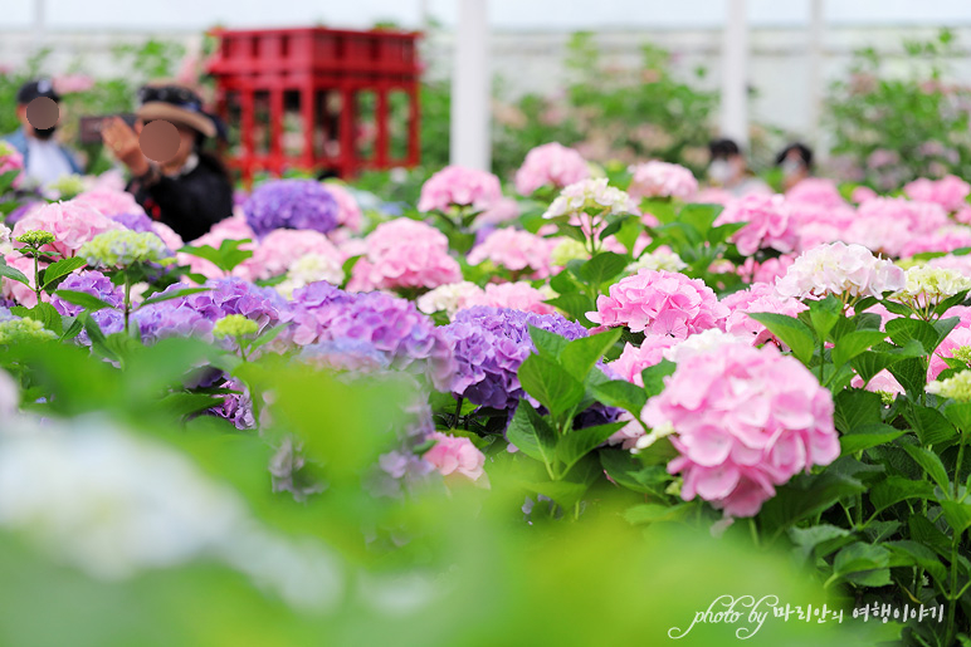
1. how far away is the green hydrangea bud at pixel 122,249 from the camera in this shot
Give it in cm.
roughly 203.4 centimeters
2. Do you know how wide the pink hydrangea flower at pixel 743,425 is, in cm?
roughly 17.7 centimeters
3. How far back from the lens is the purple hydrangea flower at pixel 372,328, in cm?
roughly 184.5 centimeters
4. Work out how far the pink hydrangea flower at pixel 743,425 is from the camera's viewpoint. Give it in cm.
roughly 162.9 centimeters
